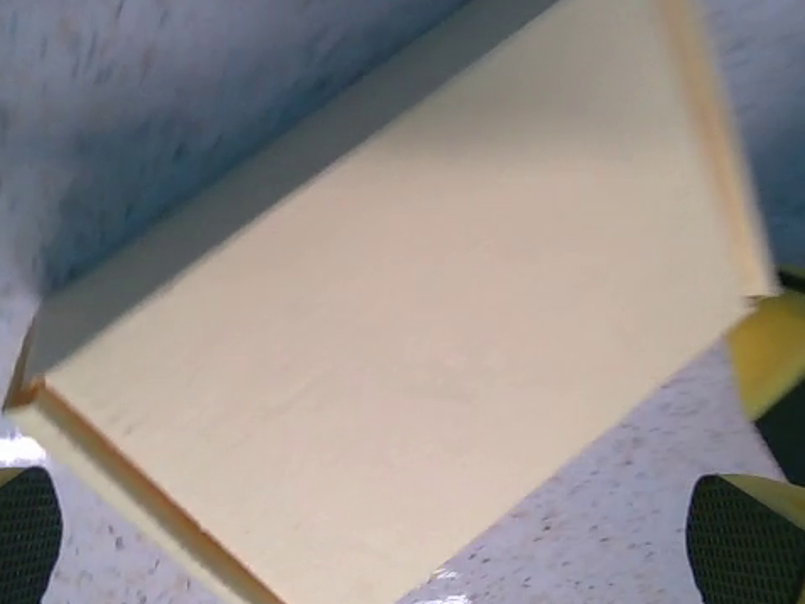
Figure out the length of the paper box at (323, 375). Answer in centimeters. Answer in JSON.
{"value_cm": 15.3}
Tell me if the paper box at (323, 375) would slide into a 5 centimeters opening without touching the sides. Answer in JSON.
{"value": false}
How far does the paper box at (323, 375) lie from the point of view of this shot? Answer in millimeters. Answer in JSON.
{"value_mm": 133}
